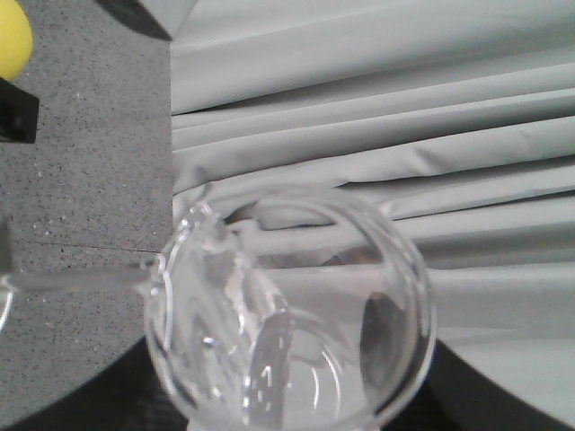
More than 200 mm between the camera and the spot at 404,409?
no
How far away from the viewer does the spot at 246,315 sit in mm? Leave out the unit.
94
Camera distance of the spot at 540,270 in mm? Leave out the unit.
507
Measure the straight-line distance from the spot at 463,97 to the spot at 404,409. I need it in mm. Leave out the unit.
539
distance the spot at 246,315 and the spot at 234,73
I need it in mm. Leave out the unit.
592
Does the spot at 244,371 or the spot at 463,97 sit farther from the camera?
spot at 463,97
Can you measure the spot at 109,45 to the spot at 244,371 in mm? Leave out the unit.
519
Estimate how far from the lens the spot at 109,45 is. I need it in mm. Leave out the unit.
512
